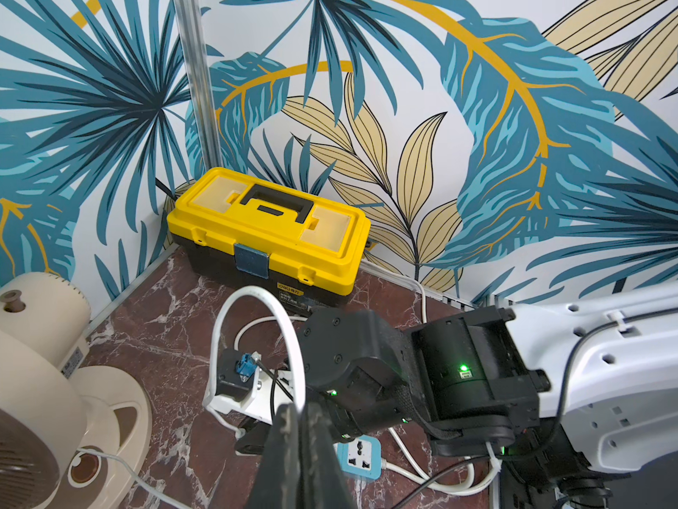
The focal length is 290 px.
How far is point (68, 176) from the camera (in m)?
0.455
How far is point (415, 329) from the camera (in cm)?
25.8
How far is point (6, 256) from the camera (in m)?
0.411
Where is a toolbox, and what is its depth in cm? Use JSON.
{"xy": [268, 236], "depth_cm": 47.6}
